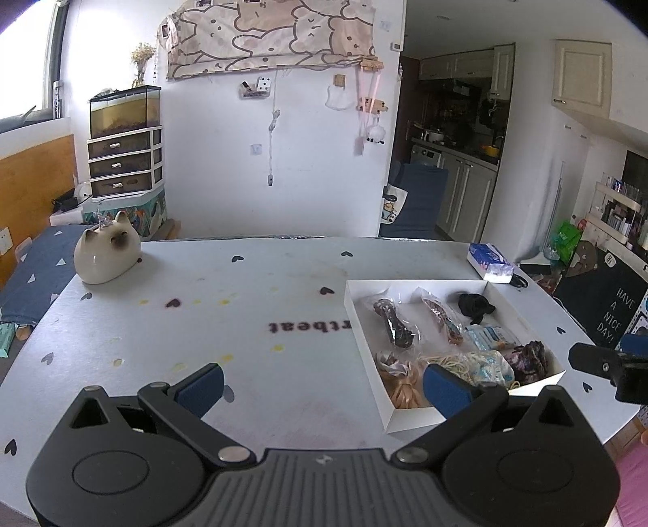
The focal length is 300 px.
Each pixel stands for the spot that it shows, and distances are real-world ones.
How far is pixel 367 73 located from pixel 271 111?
0.50 meters

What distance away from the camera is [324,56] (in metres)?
1.06

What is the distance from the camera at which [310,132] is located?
1.32m

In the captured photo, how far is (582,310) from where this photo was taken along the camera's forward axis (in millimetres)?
1319

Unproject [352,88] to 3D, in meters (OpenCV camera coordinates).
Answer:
(0.139, -0.999, 1.201)

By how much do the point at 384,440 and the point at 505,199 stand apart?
220.7cm

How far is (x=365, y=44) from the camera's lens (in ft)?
3.35

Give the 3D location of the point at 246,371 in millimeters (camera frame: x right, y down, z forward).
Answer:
(-106, 105, 403)

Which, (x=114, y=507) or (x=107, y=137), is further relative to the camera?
(x=107, y=137)

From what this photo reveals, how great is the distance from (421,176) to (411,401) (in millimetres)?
1550

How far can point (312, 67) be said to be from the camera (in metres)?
1.11

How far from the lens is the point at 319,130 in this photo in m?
1.32

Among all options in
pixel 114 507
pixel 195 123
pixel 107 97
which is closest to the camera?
pixel 114 507

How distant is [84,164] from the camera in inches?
44.06

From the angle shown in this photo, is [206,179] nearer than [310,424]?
No

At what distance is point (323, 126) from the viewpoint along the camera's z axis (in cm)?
130.6

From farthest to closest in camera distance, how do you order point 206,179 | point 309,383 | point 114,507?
point 206,179
point 309,383
point 114,507

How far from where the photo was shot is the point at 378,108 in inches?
49.54

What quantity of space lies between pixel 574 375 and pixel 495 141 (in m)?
2.41

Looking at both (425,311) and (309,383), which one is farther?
(425,311)

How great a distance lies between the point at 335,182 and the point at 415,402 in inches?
53.18

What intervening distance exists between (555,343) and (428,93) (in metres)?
3.71

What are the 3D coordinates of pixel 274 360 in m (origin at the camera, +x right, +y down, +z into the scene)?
(-0.071, 0.092, 0.428)
